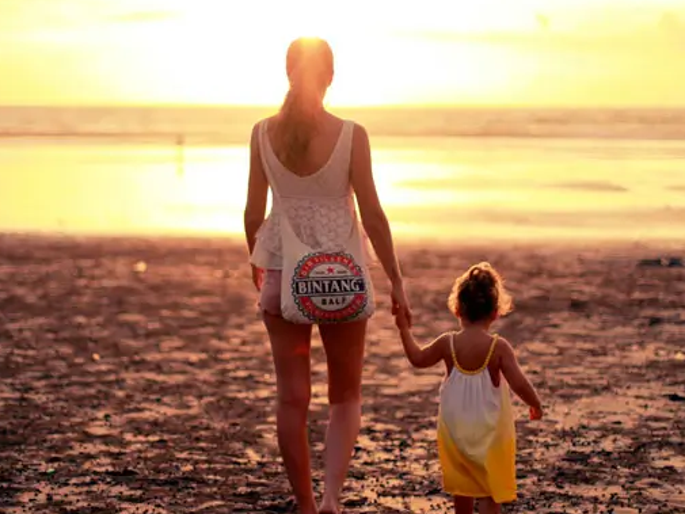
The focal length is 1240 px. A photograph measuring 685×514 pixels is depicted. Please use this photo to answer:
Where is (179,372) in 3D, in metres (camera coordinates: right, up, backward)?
(-1.21, -0.86, -9.18)

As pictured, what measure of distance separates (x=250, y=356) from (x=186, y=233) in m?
9.56

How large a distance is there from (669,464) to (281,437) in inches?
95.0

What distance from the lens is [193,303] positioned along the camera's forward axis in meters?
12.5

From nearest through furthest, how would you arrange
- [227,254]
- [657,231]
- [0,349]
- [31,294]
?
1. [0,349]
2. [31,294]
3. [227,254]
4. [657,231]

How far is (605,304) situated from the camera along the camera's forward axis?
12.5m

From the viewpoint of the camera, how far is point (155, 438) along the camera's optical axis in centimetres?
719

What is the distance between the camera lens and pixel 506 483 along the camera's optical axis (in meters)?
5.10

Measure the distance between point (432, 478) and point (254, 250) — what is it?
73.4 inches

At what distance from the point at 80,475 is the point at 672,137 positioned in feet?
196

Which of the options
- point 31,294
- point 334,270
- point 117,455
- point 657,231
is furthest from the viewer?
point 657,231

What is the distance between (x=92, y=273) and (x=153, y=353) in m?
4.87

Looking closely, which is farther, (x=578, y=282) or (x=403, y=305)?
(x=578, y=282)

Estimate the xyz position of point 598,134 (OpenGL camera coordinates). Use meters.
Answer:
(13.82, 6.59, -67.43)

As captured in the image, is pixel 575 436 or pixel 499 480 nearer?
pixel 499 480

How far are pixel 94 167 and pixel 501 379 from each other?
105 feet

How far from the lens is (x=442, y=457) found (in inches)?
205

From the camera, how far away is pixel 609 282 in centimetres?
1404

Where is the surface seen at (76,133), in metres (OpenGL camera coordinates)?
(-15.40, 7.15, -71.50)

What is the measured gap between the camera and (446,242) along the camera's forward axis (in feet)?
60.7

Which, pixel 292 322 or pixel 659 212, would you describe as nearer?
pixel 292 322

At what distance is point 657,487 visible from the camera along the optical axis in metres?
6.22

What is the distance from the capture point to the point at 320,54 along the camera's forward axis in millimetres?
5045
